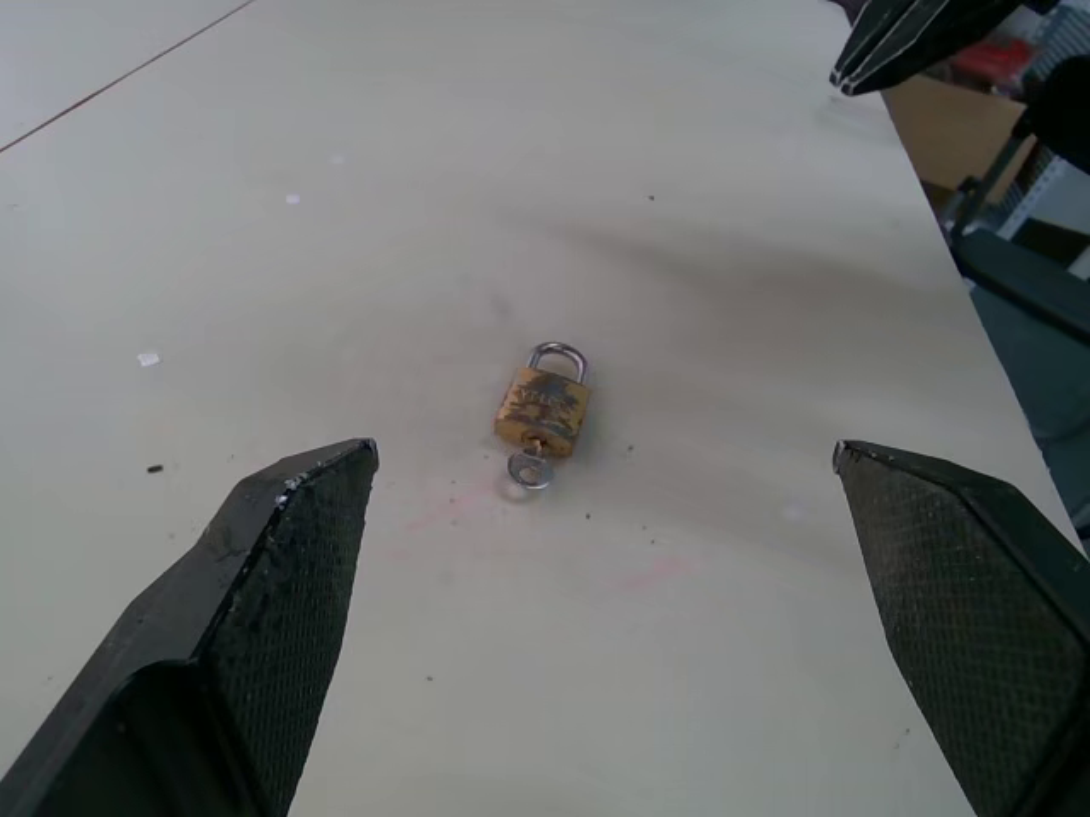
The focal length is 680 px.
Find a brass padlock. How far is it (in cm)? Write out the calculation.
Position in the image: (542, 409)
Edges: (506, 397), (578, 430)
Apparent size = sqrt((578 - 506)^2 + (430 - 397)^2) = 79 px
True size: about 2.2 cm
Depth = focal length * true size / apparent size = 680 * 2.2 / 79 = 18.9 cm
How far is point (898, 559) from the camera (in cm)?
8.5
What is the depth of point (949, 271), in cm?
31.4
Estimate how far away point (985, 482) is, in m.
0.075
